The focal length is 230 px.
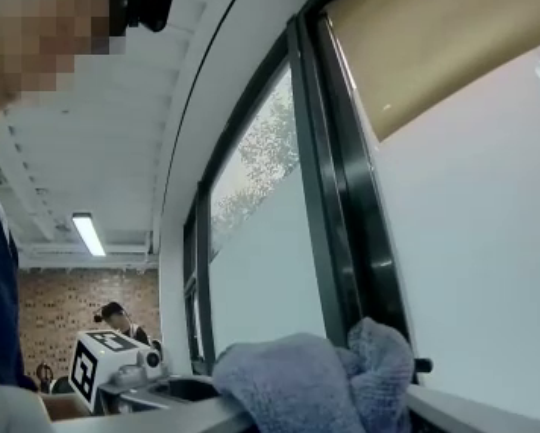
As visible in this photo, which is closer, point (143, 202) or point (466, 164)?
point (466, 164)

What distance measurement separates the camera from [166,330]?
238.7 cm

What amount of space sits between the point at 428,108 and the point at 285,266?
66.8cm

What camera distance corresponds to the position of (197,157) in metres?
2.133

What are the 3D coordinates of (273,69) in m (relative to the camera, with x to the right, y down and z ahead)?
(-0.021, -0.845, 1.297)

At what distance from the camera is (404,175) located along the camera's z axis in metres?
0.416

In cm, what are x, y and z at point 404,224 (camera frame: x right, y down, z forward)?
(25.7, 0.6, 39.5)

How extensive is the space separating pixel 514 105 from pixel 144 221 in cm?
374.7

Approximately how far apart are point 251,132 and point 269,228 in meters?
0.731

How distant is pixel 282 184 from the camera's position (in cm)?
96.7

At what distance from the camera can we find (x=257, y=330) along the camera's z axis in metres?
1.010

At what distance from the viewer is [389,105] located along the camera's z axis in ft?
1.557

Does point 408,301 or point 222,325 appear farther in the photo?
point 222,325

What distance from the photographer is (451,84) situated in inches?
13.32

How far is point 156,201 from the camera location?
2717 millimetres

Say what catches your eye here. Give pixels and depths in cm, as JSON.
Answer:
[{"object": "cloth", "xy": [325, 429], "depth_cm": 5.1}]

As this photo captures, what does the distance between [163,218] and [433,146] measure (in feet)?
10.010

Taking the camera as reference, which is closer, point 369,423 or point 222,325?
point 369,423
